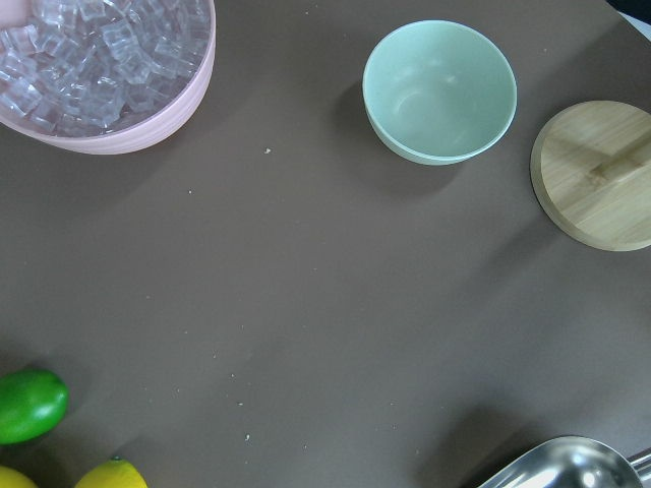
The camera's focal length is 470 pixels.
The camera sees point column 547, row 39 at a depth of 48.7 centimeters.
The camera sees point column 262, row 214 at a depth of 43.5 centimeters.
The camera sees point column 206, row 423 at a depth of 39.3 centimeters.
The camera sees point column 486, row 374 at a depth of 40.9 centimeters.
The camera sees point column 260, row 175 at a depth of 44.3 centimeters.
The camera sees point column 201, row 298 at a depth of 41.6 centimeters.
